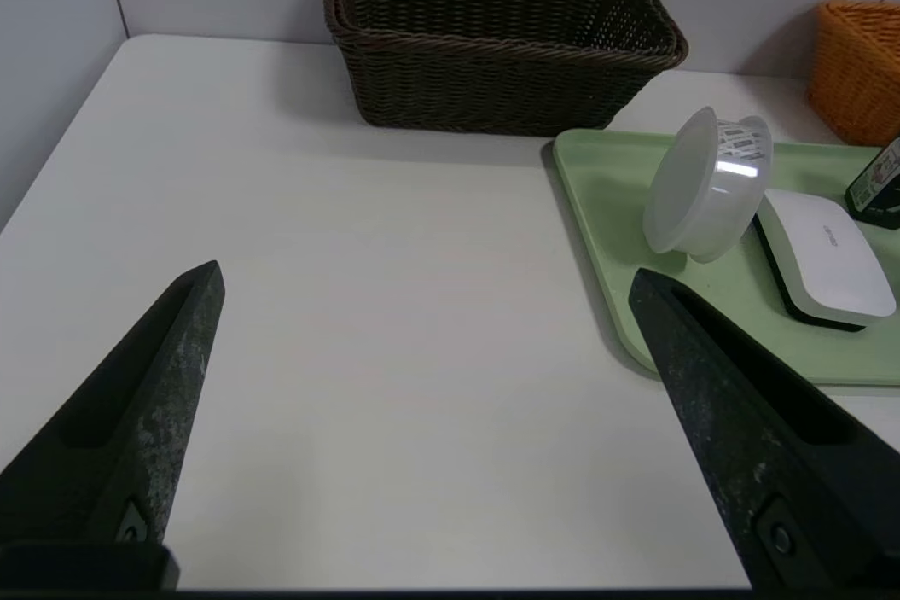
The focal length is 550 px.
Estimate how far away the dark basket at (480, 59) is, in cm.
42.9
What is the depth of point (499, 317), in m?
0.365
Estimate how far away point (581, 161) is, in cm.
48.7
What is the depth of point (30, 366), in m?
0.315
